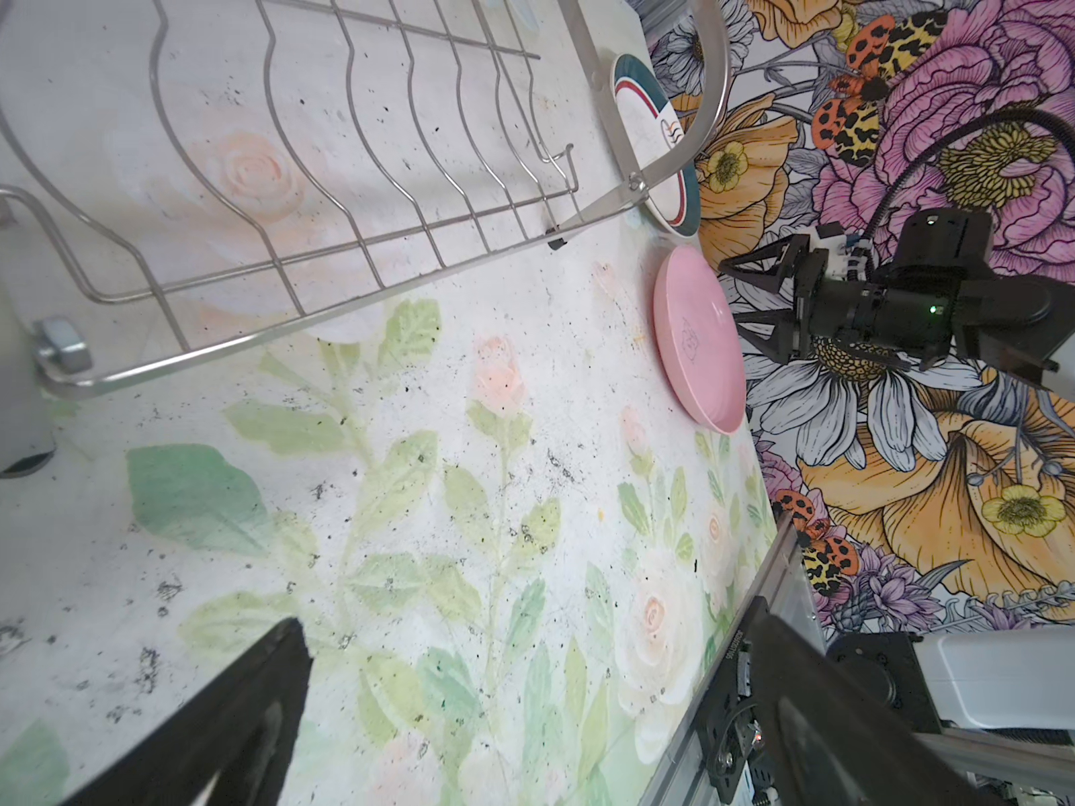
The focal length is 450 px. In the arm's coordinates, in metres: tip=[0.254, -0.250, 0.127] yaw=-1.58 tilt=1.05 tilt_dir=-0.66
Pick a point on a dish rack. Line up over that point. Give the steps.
Dish rack: pixel (488, 186)
Going straight down, the gripper lands at: (303, 595)
Offset right in the image: about 0.089 m
Offset up in the image: about 0.236 m
Image right, in the arm's axes = (cos(yaw), sin(yaw)) = (cos(-1.58), sin(-1.58)) = (-0.009, -1.000)
Image up, in the arm's axes = (-sin(yaw), cos(yaw)) = (1.000, -0.009)
Move = offset right * image right + offset up * image up = 0.089 * (-0.009, -1.000) + 0.236 * (1.000, -0.009) = (0.235, -0.091) m
Goal = tip + move = (0.254, -0.250) + (0.235, -0.091) = (0.489, -0.341) m
Length of the move = sqrt(0.235^2 + (-0.091)^2) = 0.252 m
Already lined up (within 0.02 m)? 0.252 >= 0.02, so no
